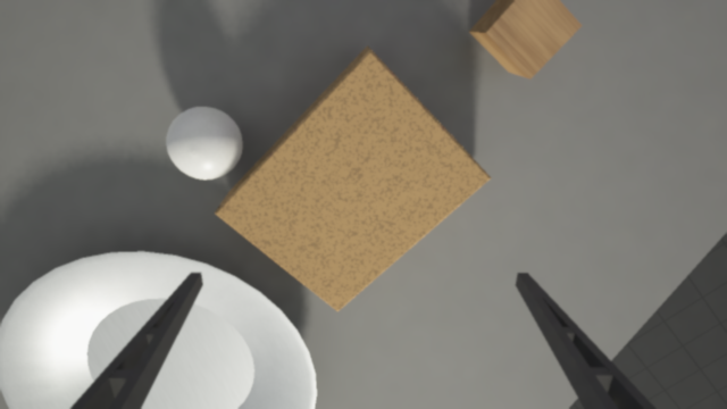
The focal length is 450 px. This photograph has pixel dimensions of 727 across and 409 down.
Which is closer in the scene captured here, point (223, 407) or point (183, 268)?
point (183, 268)

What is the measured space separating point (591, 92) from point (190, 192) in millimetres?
175

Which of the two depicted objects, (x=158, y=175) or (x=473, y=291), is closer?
(x=158, y=175)

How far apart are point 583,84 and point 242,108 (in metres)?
0.14

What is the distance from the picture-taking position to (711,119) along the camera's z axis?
0.631 ft

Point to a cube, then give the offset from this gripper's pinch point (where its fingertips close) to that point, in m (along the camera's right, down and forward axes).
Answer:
(525,33), offset (0.056, -0.083, 0.007)

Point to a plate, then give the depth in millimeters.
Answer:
(114, 303), 210 millimeters

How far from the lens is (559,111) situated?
7.44 inches

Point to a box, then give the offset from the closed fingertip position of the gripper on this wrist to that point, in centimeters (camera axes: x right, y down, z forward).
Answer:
(352, 183), offset (-0.3, -3.2, 2.3)

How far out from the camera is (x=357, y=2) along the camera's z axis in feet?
0.56

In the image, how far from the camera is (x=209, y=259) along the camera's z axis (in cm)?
21.0

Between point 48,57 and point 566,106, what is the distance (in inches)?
8.16

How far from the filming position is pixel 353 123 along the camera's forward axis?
0.532 ft

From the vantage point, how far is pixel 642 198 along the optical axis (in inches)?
8.07

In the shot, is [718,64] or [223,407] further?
[223,407]

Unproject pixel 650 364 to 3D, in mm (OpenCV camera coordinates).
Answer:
(155, 86, 244)

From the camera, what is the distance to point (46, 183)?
193mm

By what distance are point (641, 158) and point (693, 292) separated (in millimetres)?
84

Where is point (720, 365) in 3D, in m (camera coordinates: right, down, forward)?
(0.195, 0.088, 0.246)

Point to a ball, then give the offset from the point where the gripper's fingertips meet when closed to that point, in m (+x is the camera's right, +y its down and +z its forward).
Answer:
[205, 142], offset (-0.056, -0.047, 0.014)

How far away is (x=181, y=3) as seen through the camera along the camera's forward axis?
169 millimetres
